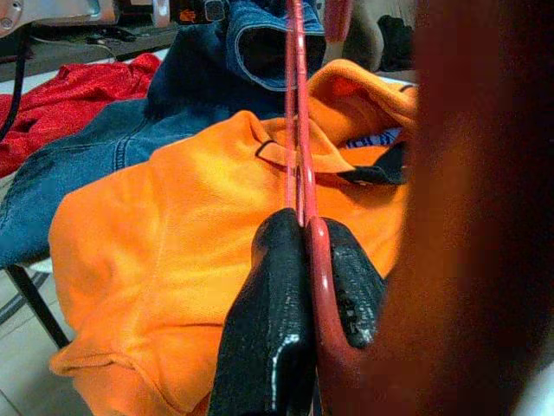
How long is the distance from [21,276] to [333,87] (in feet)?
2.576

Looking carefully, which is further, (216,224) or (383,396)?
(216,224)

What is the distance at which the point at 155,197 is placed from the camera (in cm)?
23.0

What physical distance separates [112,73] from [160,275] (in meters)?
0.462

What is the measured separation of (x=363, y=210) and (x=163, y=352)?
5.71 inches

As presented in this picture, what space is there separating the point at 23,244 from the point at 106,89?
0.303 metres

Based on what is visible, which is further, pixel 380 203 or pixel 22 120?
pixel 22 120

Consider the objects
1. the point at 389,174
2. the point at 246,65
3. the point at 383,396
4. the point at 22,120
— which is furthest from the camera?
the point at 22,120

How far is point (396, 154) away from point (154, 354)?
196 mm

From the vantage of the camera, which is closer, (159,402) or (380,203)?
(159,402)

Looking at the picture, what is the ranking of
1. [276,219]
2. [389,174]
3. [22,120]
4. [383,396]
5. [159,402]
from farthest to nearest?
[22,120], [389,174], [159,402], [276,219], [383,396]

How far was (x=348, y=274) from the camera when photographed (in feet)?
0.215

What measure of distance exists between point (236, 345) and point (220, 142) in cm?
21.5

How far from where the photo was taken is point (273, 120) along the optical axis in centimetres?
27.8

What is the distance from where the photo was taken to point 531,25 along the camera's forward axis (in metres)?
0.049

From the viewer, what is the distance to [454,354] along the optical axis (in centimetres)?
5.0

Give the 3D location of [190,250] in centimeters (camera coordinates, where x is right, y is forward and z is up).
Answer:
(-4.8, 20.6, -2.6)

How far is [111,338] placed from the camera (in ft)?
0.608

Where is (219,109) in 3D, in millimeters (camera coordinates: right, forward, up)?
(-54, 354, 96)

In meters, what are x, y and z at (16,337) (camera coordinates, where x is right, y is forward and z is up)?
(-0.708, 0.974, -0.366)

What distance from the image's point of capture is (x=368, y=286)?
6.3 centimetres

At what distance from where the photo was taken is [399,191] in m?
0.233

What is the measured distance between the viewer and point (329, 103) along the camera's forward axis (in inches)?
10.10
